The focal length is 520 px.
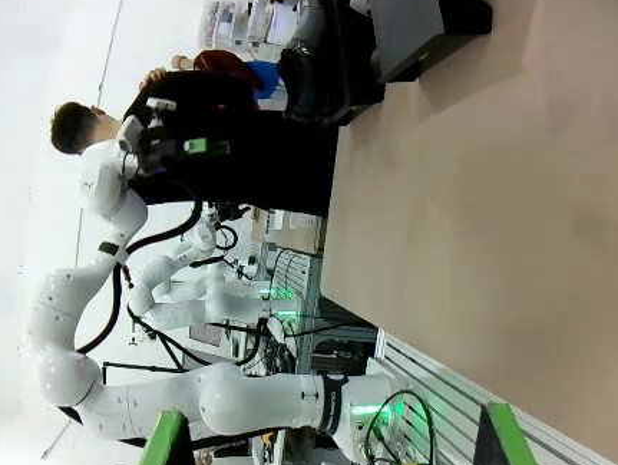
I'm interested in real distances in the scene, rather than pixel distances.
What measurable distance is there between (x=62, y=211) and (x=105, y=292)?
86.0 cm

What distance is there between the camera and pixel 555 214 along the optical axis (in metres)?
0.41

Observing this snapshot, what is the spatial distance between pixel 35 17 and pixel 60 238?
2.32 meters

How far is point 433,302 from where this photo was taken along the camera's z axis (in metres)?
0.62

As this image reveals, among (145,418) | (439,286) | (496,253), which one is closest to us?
(496,253)

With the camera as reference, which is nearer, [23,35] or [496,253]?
[496,253]

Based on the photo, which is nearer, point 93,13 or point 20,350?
point 20,350

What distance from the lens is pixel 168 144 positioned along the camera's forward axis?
1041 millimetres

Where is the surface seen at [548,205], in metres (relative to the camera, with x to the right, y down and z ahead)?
(0.206, -0.026, 0.418)

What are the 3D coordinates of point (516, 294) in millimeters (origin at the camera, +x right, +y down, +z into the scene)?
(190, 55, 449)

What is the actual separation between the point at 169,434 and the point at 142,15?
218.90 inches

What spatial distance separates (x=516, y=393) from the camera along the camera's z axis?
41.9 centimetres

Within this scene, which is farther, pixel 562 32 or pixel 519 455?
pixel 562 32

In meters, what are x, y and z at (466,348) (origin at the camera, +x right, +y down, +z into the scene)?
(0.167, 0.120, 0.524)

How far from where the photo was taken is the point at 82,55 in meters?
4.67

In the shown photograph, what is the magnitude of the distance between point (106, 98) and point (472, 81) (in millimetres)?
4803

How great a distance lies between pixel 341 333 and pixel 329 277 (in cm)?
100.0

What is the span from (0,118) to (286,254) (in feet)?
11.98

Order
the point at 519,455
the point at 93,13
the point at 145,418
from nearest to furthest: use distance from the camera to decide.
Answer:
the point at 519,455
the point at 145,418
the point at 93,13

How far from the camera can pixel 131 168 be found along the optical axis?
1035 mm

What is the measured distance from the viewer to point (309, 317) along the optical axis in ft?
6.63

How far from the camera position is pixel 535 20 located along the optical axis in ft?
1.50

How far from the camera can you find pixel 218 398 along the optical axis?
912 millimetres
